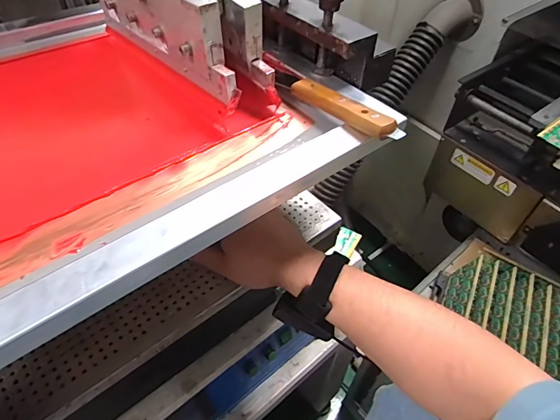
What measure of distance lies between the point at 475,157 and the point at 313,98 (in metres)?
0.61

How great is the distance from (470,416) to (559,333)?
0.45m

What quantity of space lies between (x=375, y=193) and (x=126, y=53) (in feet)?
3.70

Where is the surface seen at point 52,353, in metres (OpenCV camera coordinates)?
(-0.219, 0.138, 0.379)

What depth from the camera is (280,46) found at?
436 millimetres

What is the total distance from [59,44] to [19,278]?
0.34m

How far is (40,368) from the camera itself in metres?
0.37

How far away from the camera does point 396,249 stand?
1524 millimetres

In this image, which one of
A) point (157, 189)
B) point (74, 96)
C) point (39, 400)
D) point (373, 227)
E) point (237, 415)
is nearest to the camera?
point (157, 189)

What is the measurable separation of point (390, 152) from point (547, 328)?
748mm

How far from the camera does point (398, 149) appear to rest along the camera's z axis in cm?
123.9

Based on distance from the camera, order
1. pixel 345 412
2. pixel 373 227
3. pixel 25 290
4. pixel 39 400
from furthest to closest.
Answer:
pixel 373 227 → pixel 345 412 → pixel 39 400 → pixel 25 290

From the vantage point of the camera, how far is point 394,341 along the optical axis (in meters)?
0.36

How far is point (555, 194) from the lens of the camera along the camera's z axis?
74.8cm

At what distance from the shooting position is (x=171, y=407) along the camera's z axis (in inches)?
20.57

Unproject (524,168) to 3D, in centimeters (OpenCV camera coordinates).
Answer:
(51.3, -8.7, 79.1)

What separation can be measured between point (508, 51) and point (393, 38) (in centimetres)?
27.4

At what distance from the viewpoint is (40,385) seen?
14.15 inches

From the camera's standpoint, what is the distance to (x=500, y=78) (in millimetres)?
890

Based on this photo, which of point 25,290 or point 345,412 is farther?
point 345,412

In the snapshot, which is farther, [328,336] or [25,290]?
[328,336]

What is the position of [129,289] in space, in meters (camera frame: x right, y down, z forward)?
(-0.164, 0.087, 0.427)

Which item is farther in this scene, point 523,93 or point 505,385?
point 523,93
